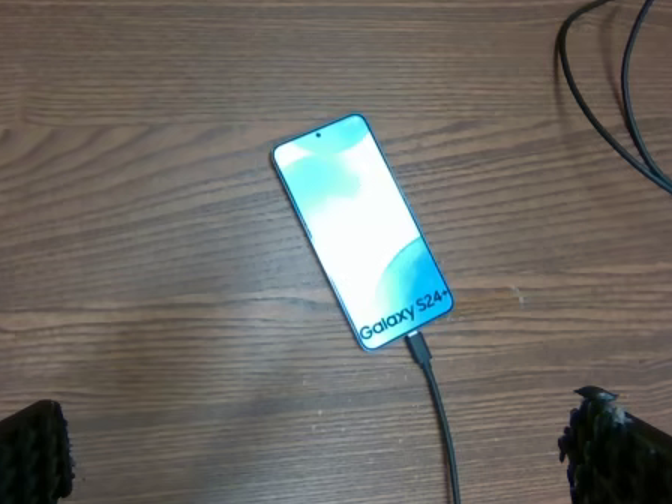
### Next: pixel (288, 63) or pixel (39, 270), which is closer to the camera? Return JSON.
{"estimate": "pixel (39, 270)"}

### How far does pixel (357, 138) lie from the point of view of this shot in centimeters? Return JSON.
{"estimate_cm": 35.1}

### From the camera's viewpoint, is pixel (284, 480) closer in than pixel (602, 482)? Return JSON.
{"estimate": false}

